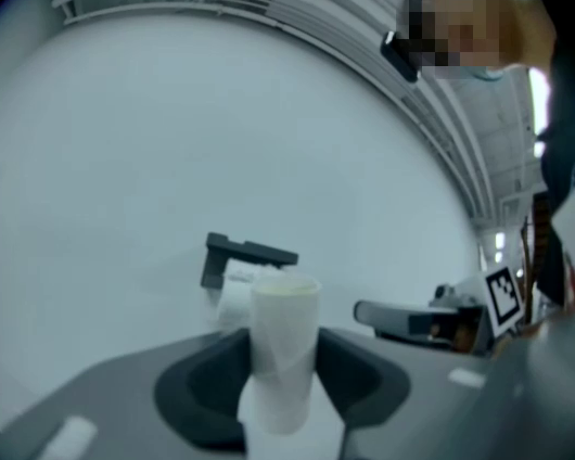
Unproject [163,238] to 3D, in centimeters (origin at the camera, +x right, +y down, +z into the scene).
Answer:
(-25.4, 1.2, 28.5)

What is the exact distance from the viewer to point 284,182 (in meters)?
0.44

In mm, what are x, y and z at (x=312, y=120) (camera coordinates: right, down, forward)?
(98, -417, 570)

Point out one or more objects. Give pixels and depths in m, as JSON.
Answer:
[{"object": "slim tube", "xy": [283, 318], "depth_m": 0.065}]

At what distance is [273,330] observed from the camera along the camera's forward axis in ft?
0.21

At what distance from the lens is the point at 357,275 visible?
1.548 feet

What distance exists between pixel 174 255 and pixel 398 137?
1.37 m

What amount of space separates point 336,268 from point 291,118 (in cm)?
51.9

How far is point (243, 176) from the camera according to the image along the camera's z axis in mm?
394

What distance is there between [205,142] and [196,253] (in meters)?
0.28

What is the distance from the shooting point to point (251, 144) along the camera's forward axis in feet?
1.40

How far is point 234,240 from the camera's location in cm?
34.8

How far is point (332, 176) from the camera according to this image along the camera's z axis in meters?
0.53

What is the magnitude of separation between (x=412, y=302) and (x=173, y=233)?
0.91m

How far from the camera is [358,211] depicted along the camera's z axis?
540mm

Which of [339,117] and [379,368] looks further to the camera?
[339,117]

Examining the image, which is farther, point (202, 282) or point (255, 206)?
point (255, 206)

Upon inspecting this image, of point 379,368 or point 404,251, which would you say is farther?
point 404,251
